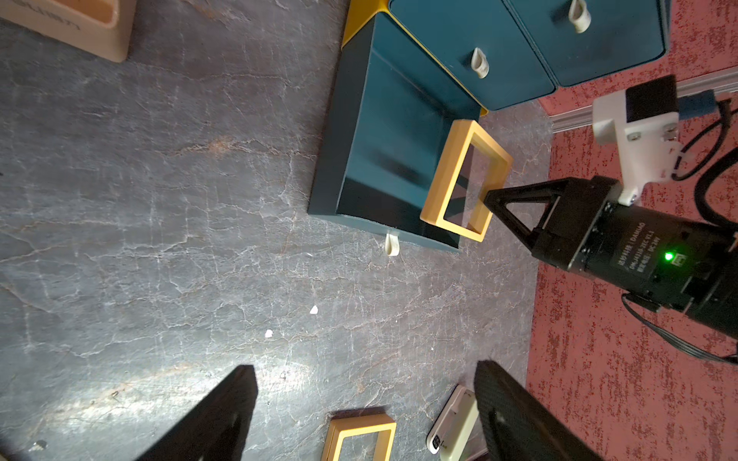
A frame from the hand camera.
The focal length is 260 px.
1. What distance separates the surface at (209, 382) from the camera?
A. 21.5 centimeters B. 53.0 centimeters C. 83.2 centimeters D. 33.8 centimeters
A. 21.5 centimeters
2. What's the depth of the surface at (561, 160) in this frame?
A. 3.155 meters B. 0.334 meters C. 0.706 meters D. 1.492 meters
C. 0.706 meters
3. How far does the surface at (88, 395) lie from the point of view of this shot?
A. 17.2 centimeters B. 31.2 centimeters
A. 17.2 centimeters
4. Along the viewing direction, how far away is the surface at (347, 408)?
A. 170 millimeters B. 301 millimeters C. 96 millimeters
B. 301 millimeters
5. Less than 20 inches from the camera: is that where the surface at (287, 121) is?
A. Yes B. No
A. Yes
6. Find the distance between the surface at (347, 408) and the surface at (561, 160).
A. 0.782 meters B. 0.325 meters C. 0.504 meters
A. 0.782 meters
